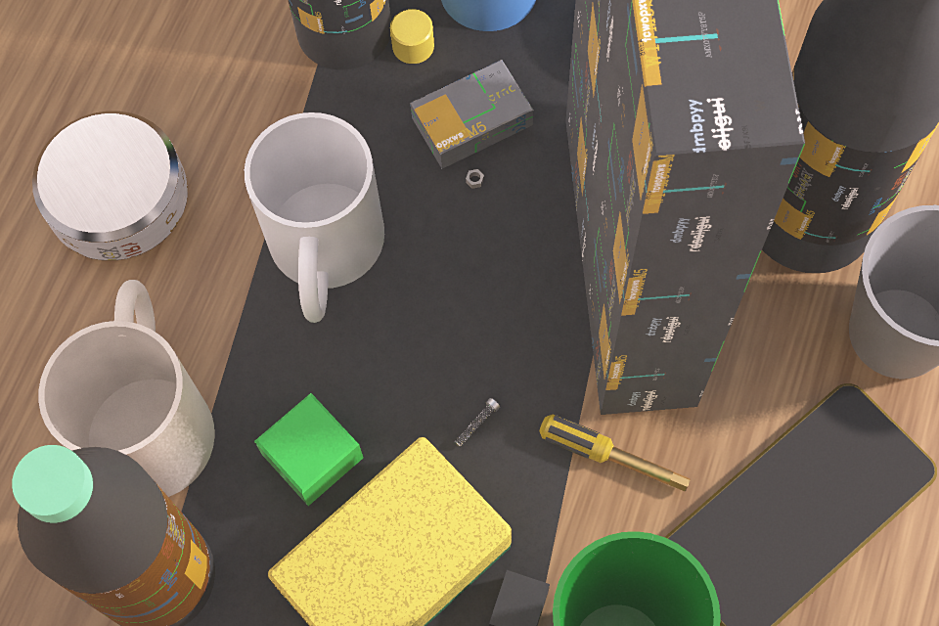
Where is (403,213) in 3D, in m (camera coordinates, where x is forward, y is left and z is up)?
(0.861, 0.039, 0.059)

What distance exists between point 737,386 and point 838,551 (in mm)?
107

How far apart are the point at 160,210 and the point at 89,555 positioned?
0.259 m

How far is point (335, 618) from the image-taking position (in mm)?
737

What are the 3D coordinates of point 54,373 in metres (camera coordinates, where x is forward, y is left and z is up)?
(0.743, 0.213, -0.031)

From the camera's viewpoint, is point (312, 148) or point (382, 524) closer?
point (382, 524)

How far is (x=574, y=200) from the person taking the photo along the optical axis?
2.829ft

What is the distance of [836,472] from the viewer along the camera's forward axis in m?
0.790

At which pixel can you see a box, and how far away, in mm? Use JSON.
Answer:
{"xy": [471, 113], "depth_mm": 862}

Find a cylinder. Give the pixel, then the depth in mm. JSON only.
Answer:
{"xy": [412, 36], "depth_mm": 879}

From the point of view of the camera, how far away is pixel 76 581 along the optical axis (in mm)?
642

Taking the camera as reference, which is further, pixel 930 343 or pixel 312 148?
pixel 312 148

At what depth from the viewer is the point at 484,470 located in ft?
2.633

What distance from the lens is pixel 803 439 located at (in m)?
0.797

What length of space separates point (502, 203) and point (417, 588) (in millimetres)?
243

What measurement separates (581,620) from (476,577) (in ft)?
0.197

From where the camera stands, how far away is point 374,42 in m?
0.884

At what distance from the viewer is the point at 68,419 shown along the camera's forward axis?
773mm

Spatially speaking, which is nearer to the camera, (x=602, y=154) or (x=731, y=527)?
(x=602, y=154)
